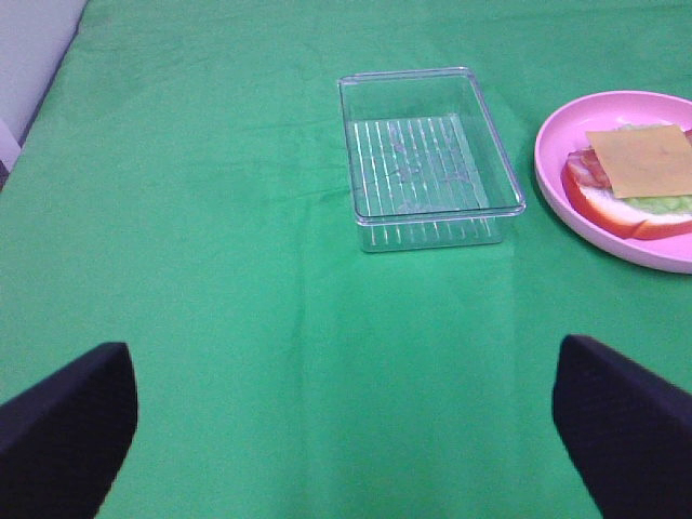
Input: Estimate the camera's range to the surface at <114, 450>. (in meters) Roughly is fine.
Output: Roughly 0.11 meters.
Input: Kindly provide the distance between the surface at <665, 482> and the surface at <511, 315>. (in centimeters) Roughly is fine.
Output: Roughly 33 centimeters.
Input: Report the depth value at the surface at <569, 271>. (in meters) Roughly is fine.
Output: Roughly 0.43 meters.
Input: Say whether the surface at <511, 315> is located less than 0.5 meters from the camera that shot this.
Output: Yes.
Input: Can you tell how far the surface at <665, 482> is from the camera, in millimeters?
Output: Roughly 85 millimeters.
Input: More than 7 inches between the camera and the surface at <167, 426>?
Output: Yes.
